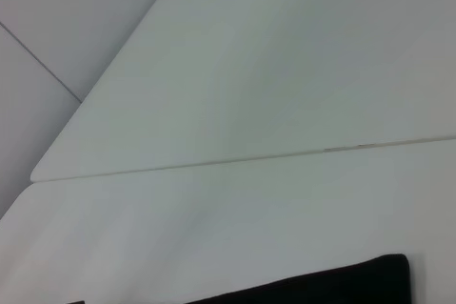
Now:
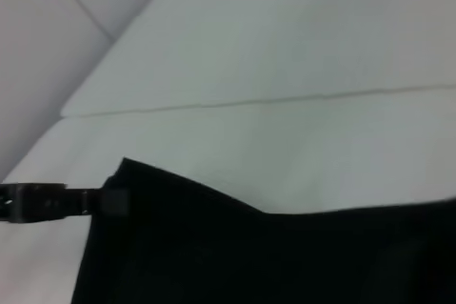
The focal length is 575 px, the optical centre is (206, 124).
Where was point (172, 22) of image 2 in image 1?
[135, 80]
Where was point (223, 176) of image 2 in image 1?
[192, 242]
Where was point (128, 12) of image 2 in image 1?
[91, 71]
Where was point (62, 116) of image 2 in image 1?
[31, 181]
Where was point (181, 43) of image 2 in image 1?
[144, 102]
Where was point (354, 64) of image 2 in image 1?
[308, 122]
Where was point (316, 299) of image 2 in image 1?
out of view
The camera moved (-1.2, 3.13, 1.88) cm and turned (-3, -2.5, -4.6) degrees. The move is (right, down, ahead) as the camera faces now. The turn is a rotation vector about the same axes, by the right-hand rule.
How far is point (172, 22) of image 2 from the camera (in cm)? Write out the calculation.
Same point in image 1: (135, 80)
Lens distortion: small
Without the rotation = (135, 80) rotated by (3, 2.5, 4.6) degrees = (165, 45)
Shift in y = 45 - 22 = 23 px
Pixels from centre = 45 - 124 = -79 px
Depth = (focal length * move down - pixels from centre * move ahead) / shift = (575 * 3.13 - (-79) * 1.88) / 23 = (1799.75 - (-148.52)) / 23 = 1948.27 / 23 = 84.7 cm
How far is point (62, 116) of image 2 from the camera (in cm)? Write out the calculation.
Same point in image 1: (31, 181)
Lens distortion: small
Without the rotation = (31, 181) rotated by (3, 2.5, 4.6) degrees = (56, 137)
Shift in y = 137 - 116 = 21 px
Pixels from centre = 137 - 124 = 13 px
Depth = (focal length * move down - pixels from centre * move ahead) / shift = (575 * 3.13 - 13 * 1.88) / 21 = (1799.75 - 24.44) / 21 = 1775.31 / 21 = 84.5 cm
